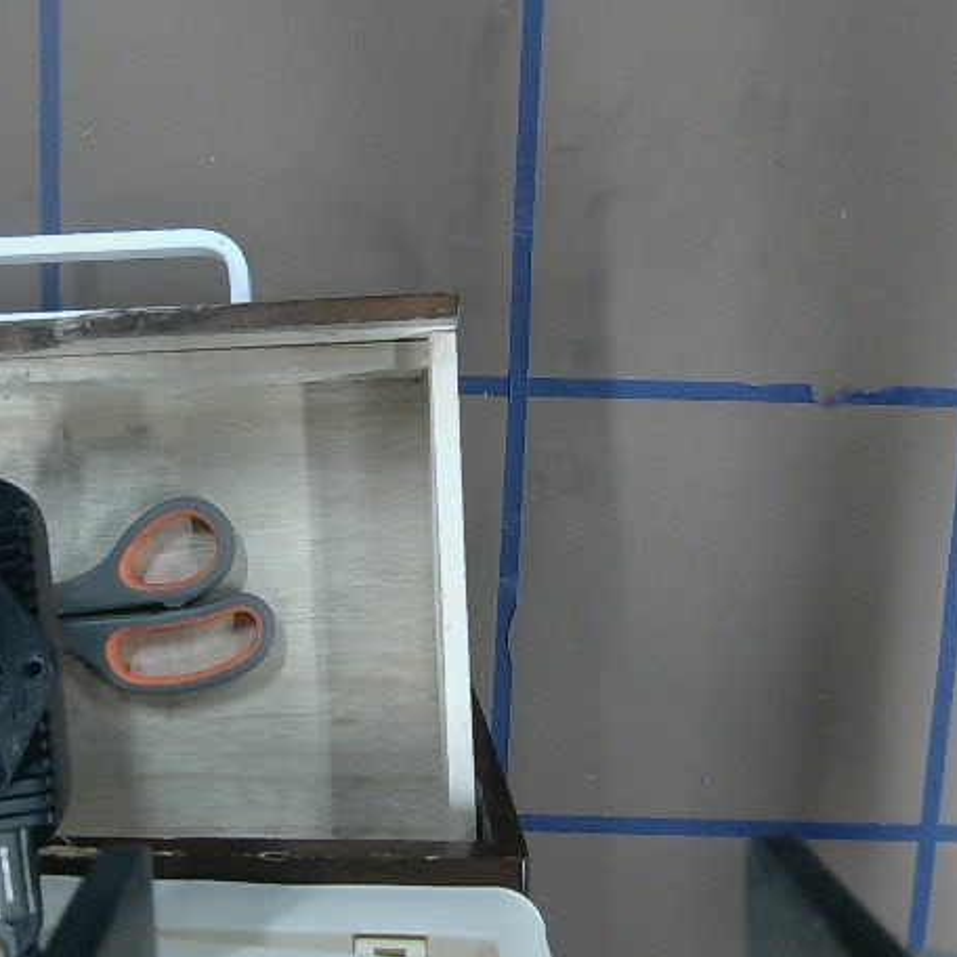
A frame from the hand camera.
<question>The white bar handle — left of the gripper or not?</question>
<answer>Yes.</answer>
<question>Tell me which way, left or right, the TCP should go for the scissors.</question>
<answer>left</answer>
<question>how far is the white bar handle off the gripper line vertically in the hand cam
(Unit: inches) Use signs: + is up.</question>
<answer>5.3</answer>
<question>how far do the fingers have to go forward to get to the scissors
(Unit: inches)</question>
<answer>9.1</answer>
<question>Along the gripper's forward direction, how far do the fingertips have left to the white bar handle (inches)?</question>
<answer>9.1</answer>
